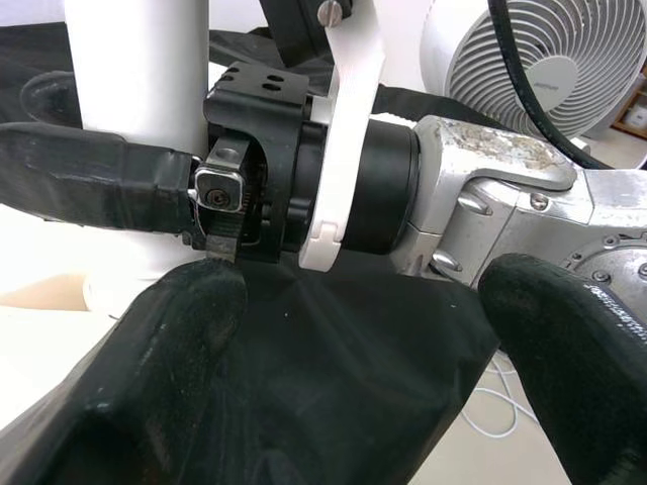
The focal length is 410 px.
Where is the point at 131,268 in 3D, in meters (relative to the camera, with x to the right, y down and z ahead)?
(-0.066, 0.008, 0.138)

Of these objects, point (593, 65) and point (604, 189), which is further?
point (593, 65)

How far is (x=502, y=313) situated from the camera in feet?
0.296

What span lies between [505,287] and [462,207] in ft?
0.118

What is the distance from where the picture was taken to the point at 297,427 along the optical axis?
15.7cm

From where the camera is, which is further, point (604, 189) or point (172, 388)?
point (604, 189)

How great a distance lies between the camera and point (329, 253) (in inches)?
4.57

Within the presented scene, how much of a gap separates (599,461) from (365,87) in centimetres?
8.7

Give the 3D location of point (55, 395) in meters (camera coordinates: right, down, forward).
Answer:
(-0.038, 0.021, 0.056)

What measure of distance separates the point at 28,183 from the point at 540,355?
0.117 metres

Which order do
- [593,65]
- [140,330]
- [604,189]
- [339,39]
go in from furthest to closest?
[593,65] → [604,189] → [339,39] → [140,330]

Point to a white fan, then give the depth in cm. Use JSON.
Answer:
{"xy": [536, 62], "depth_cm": 44.9}

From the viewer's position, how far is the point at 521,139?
13.0 cm

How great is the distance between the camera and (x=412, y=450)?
0.552ft

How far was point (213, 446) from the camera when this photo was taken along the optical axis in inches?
5.76

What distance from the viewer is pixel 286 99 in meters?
0.111

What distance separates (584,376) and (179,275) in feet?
0.246

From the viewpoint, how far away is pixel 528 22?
0.426 meters
